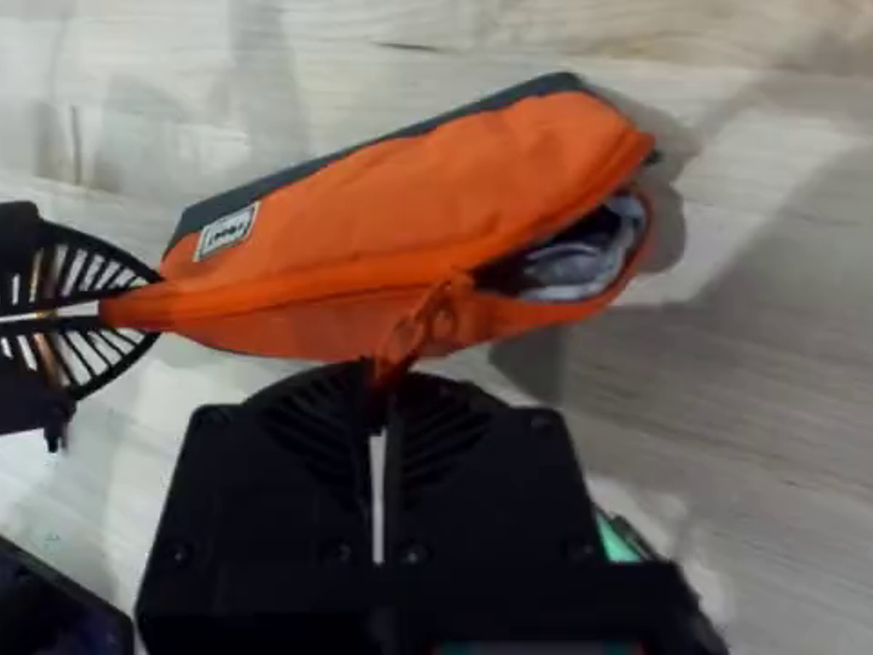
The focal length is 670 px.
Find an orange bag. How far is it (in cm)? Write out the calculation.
Position in the image: (350, 261)
Edges: (186, 334), (637, 170)
Apparent size = √((637 - 186)² + (334 - 170)²) = 480 px
Real size ≈ 16.4 cm
Distance from the camera = focal length × real size / apparent size = 670 × 16.4 / 480 = 22.9 cm
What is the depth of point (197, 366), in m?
0.382
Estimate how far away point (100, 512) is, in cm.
45.6
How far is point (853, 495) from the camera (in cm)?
23.5
